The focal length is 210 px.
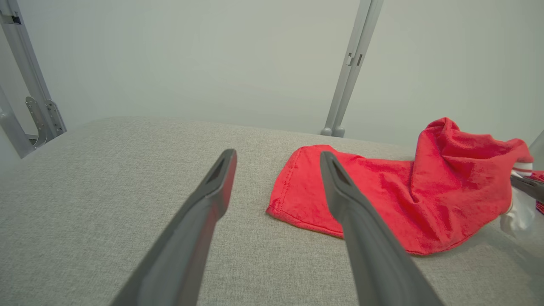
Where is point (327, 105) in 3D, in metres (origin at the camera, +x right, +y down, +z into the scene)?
(0.190, -0.138, 0.705)

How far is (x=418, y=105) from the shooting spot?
726 mm

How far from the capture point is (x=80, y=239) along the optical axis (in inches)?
7.25

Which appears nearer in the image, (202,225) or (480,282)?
(202,225)

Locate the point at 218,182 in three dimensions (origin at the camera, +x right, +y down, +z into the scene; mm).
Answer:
(-20, 14, 79)

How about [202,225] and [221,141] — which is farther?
[221,141]

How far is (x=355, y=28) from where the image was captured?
0.59 m

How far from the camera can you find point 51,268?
16.1 centimetres

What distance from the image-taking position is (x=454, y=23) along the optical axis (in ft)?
1.93

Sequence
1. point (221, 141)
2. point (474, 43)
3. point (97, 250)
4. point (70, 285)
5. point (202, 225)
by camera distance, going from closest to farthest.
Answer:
point (202, 225), point (70, 285), point (97, 250), point (221, 141), point (474, 43)

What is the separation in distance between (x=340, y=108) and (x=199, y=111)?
0.48m

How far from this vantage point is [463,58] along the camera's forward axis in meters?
0.64

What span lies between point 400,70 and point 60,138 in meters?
0.87

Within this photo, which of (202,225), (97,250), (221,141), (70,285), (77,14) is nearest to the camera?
(202,225)

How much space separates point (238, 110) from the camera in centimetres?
70.2

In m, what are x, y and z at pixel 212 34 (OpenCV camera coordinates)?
(-0.167, -0.316, 0.579)

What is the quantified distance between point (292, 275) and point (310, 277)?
17 millimetres

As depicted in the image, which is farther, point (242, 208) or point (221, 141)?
point (221, 141)

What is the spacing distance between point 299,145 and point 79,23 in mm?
699

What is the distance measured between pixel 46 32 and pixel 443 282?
1.00 meters

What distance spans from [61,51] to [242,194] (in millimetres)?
756

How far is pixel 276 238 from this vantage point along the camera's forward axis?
0.21 m

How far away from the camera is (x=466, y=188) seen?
0.818ft
